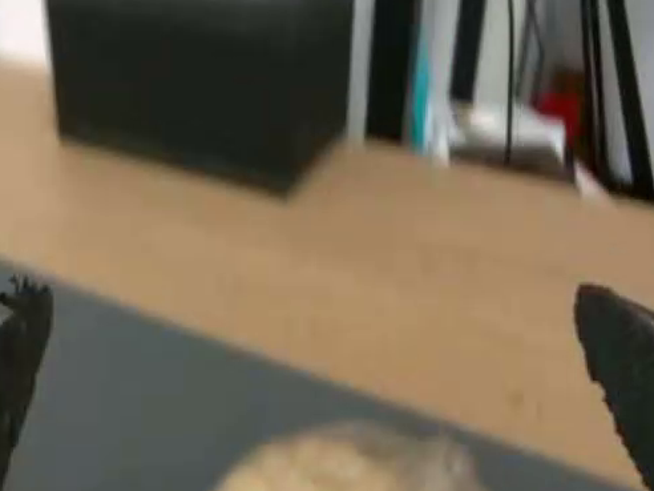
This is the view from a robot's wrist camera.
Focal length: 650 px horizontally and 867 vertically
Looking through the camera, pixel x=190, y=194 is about 43.1cm away.
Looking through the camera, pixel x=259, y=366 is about 29.7cm away.
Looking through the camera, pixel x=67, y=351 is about 29.4cm away.
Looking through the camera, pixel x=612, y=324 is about 12.0cm away.
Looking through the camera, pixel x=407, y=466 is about 17.2cm away.
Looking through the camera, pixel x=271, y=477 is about 16.2cm away.
